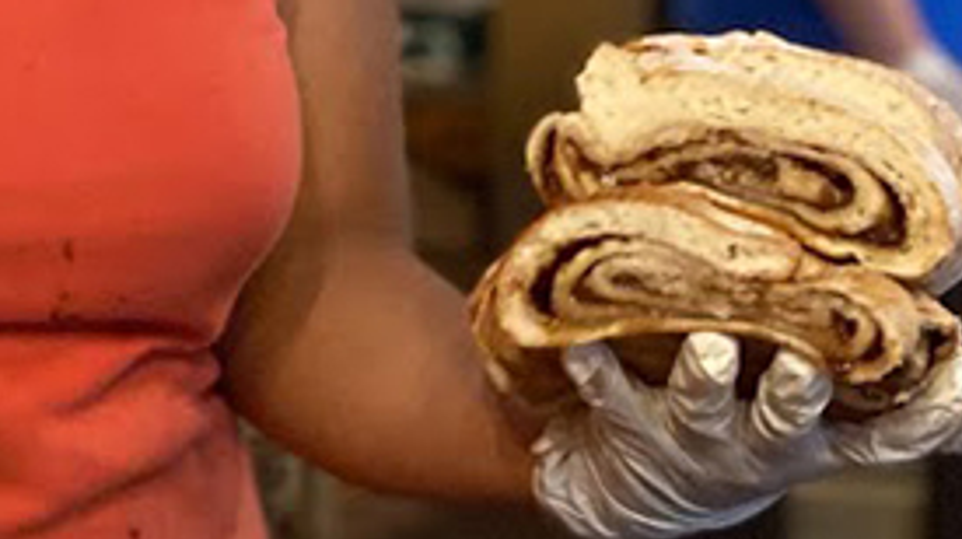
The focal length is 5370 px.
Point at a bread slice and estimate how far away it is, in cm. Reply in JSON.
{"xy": [701, 292], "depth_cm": 155.2}
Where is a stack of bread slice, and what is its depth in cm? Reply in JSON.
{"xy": [743, 222], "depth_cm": 152.7}
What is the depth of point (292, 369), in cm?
191.3
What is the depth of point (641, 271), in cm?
155.6
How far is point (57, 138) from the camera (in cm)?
172.8
